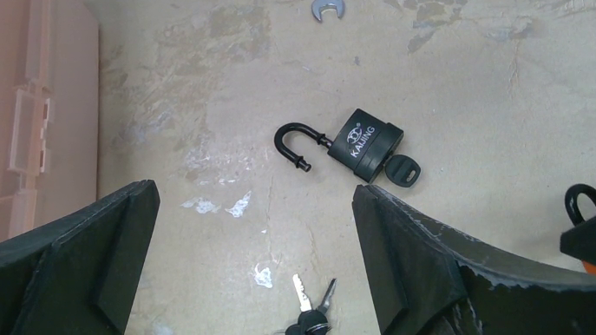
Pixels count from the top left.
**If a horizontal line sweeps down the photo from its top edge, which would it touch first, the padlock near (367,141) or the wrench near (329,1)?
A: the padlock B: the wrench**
B

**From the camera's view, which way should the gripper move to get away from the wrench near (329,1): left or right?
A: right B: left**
B

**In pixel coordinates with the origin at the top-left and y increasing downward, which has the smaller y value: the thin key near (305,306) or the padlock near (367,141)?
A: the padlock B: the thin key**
A

